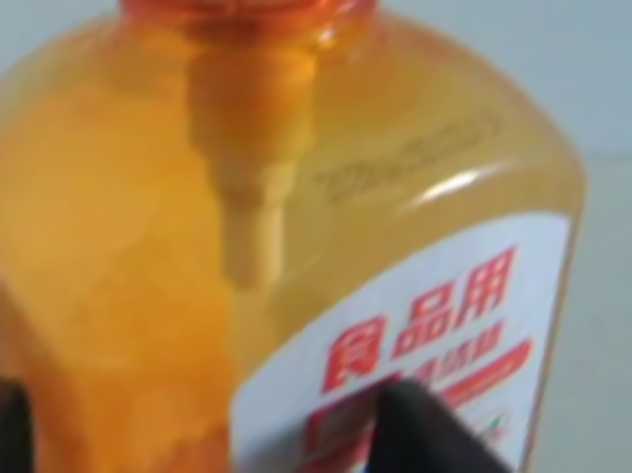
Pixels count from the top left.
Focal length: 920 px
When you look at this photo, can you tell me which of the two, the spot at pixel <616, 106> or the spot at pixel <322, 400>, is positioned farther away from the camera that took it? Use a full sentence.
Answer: In this photo, of the spot at pixel <616, 106> and the spot at pixel <322, 400>, the more distant one is the spot at pixel <616, 106>.
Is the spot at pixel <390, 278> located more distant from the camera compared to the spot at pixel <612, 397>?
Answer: No.
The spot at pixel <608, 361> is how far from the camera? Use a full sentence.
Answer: From the lens, the spot at pixel <608, 361> is about 0.382 m away.
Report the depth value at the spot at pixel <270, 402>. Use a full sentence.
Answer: The photo places the spot at pixel <270, 402> at a depth of 0.109 m.
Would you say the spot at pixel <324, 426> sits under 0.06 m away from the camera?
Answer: No.
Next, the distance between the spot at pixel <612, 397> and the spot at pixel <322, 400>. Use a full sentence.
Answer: The vector from the spot at pixel <612, 397> to the spot at pixel <322, 400> has a length of 0.274 m.
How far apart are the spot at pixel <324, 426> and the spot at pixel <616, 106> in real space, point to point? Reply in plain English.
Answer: Straight-line distance, the spot at pixel <324, 426> to the spot at pixel <616, 106>: 0.438 m.
